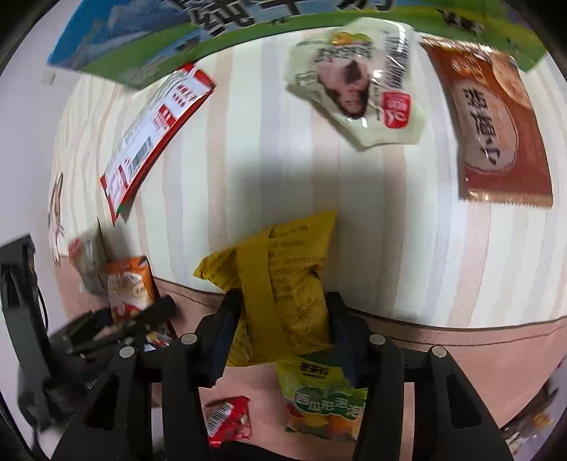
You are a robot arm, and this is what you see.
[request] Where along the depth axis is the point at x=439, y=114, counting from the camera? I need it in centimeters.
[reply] Approximately 7.5 cm.
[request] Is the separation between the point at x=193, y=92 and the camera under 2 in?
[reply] No
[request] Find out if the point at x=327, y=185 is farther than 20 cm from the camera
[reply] No
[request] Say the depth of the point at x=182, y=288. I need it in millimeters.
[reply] Looks like 163 mm.
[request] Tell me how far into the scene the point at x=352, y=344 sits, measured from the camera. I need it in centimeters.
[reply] About 7.3 cm from the camera.
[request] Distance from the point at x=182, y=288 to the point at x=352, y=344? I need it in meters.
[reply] That's roughly 0.140 m.
